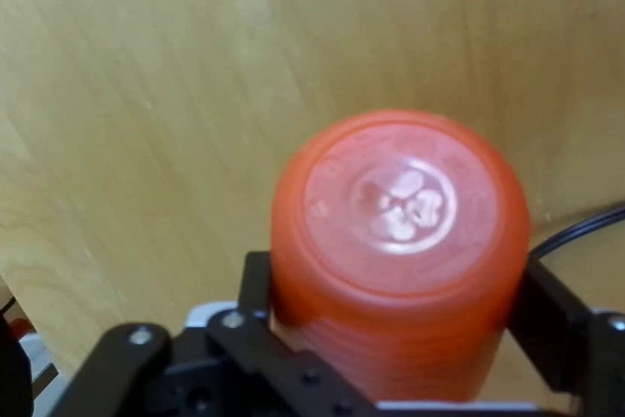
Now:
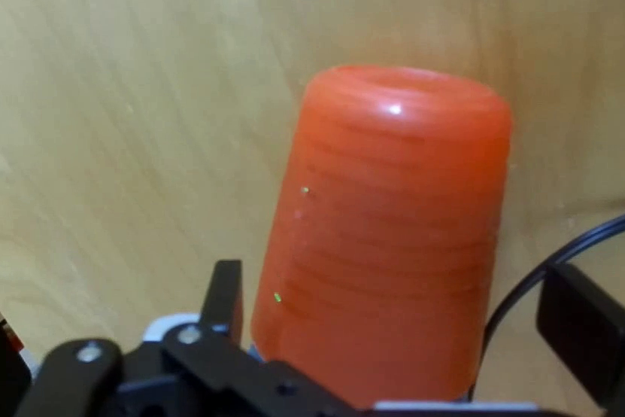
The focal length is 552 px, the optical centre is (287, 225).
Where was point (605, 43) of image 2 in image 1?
[578, 57]
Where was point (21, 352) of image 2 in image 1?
[21, 340]
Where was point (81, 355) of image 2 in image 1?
on the gripper
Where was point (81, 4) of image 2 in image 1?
[108, 8]
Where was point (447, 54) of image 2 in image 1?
[440, 63]
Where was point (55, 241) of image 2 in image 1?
[70, 228]
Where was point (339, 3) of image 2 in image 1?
[345, 15]
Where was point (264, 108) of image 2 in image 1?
[273, 108]
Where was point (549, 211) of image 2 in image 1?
[528, 207]
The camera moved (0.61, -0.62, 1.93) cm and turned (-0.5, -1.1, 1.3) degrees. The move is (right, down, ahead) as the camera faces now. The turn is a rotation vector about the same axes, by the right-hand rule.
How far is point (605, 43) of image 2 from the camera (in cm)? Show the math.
In image 1: (578, 57)
Lens distortion: small
Corrected for the turn = (578, 57) rotated by (0.5, 1.1, -1.3) degrees = (589, 43)
Shift in x = 589 - 605 = -16 px
Pixels from centre = 589 - 287 = 302 px
Depth = (focal length * move right - pixels from centre * move ahead) / shift = (552 * 0.61 - 302 * 1.93) / (-16) = (336.72 - 582.86) / (-16) = -246.14 / (-16) = 15.4 cm
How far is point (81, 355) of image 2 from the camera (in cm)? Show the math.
In image 1: it moves with the camera, so can't triangulate
Depth ≈ 10.4 cm
